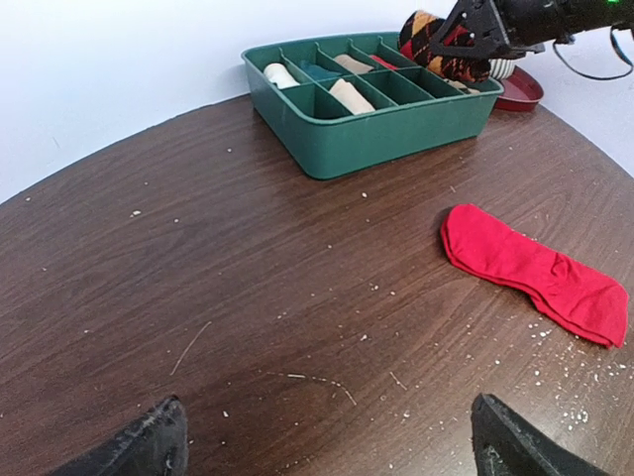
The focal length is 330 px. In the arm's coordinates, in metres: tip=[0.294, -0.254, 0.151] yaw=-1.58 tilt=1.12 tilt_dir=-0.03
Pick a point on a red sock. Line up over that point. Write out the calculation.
Red sock: pixel (576, 295)
Spot straight below the gripper: (319, 450)
Gap right in the picture ≈ 0.259 m
Gap up in the picture ≈ 0.119 m
Picture right, in the arm's axes = (cos(yaw), sin(yaw)) = (cos(-1.58), sin(-1.58)) = (-0.009, -1.000)
Picture up, in the arm's axes = (-sin(yaw), cos(yaw)) = (1.000, -0.009)
Move = gap right × picture right + gap up × picture up = 0.259 × (-0.009, -1.000) + 0.119 × (1.000, -0.009) = (0.117, -0.260) m
Target = tip + move = (0.294, -0.254) + (0.117, -0.260) = (0.411, -0.514) m
Length of the move = √(0.117² + (-0.260)²) = 0.285 m
Lined up to begin with (within 0.02 m)? 0.285 ≥ 0.02, so no
